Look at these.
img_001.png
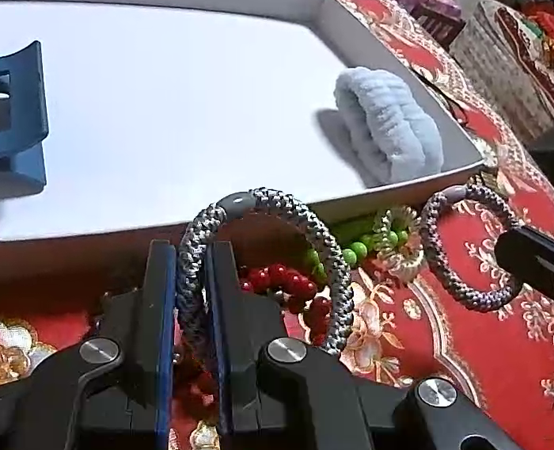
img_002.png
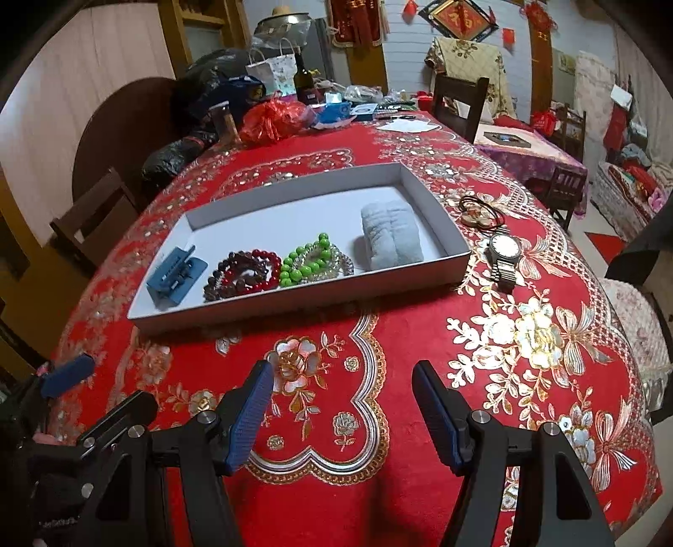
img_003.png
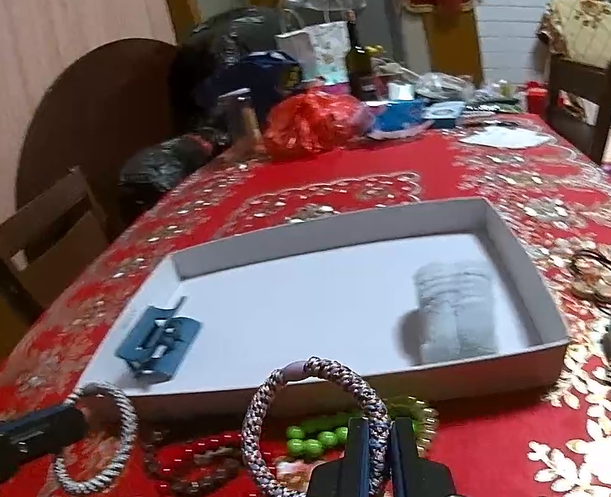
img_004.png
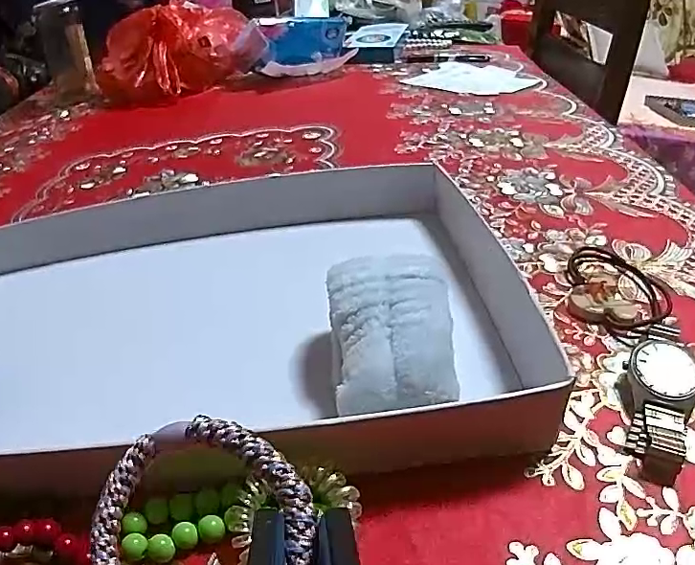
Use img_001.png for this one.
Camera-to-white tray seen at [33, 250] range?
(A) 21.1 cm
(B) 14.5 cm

(B)

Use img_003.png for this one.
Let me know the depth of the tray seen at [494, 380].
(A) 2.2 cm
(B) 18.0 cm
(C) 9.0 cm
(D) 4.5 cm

(B)

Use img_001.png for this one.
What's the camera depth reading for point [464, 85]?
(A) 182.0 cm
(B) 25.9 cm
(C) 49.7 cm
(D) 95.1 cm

(C)

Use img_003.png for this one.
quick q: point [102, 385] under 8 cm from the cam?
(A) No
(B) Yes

(A)

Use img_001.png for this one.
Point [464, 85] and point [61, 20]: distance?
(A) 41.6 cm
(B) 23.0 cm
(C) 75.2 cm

(A)

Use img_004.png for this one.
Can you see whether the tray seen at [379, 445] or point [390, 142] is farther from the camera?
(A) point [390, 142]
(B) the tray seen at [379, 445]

(A)

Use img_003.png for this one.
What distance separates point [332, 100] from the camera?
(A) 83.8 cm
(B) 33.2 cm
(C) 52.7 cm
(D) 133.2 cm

(A)

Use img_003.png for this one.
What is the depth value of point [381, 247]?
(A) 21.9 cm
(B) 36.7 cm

(B)

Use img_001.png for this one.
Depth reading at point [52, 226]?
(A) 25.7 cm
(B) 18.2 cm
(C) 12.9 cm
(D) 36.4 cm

(B)

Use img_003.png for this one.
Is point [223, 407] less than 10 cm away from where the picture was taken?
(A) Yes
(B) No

(B)

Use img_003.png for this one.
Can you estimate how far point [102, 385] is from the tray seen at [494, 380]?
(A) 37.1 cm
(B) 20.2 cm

(B)

